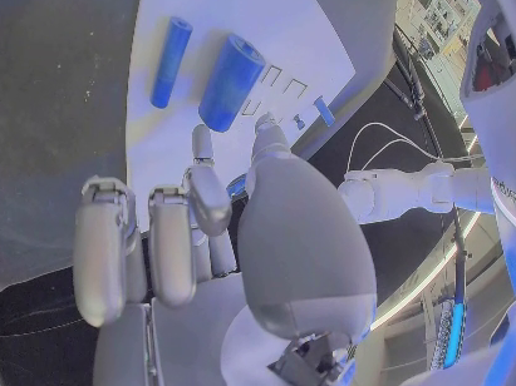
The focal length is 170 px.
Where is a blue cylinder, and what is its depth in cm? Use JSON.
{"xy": [239, 64], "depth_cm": 10.5}
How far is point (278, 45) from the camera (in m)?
0.142
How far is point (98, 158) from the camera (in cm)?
12.4
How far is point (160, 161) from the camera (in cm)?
17.8
